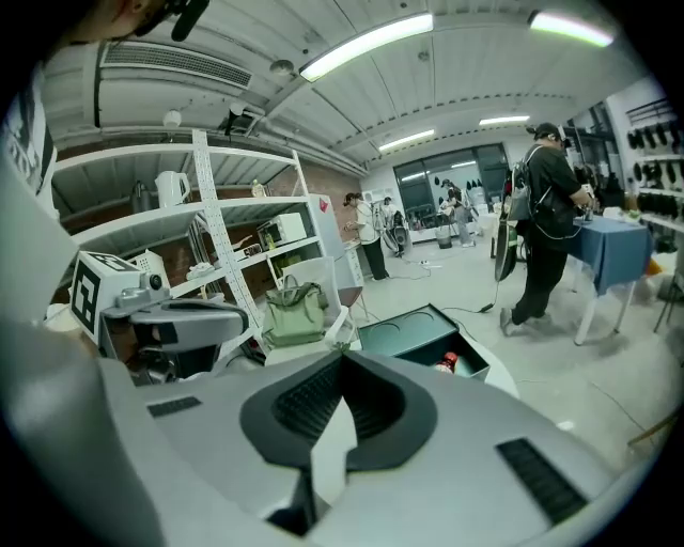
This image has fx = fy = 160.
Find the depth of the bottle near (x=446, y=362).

Close to 0.281 m.

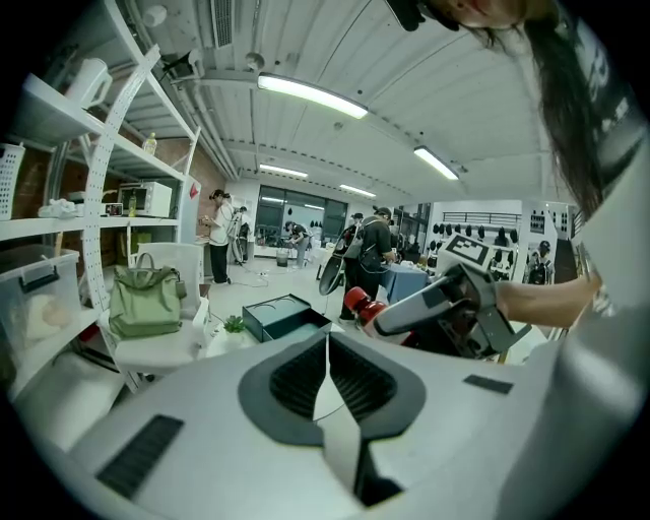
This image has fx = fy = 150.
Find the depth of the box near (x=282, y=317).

Close to 0.516 m.

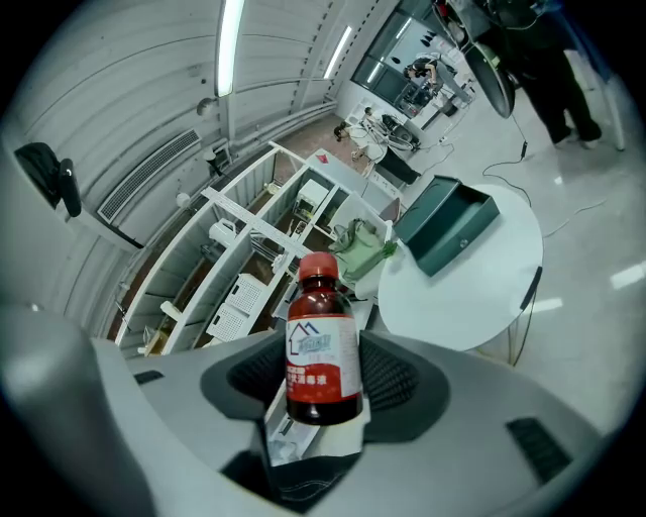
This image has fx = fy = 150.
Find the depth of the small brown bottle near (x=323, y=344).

Close to 0.089 m.

